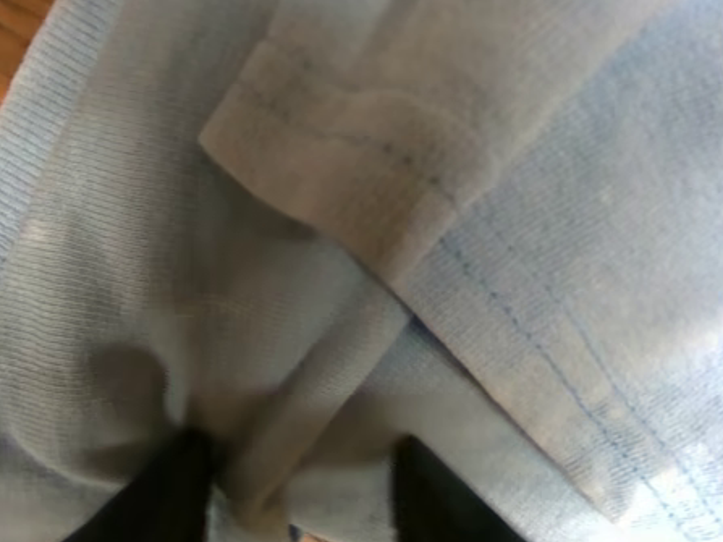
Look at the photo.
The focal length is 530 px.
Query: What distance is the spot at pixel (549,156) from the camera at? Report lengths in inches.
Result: around 3.7 in
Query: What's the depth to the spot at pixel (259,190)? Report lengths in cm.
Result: around 9.0 cm
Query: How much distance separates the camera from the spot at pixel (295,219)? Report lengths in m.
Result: around 0.091 m
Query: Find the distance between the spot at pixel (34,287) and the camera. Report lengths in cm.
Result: around 8.8 cm
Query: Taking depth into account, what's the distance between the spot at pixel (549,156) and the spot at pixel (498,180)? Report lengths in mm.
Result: around 9 mm
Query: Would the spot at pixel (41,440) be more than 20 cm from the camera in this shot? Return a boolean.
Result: false
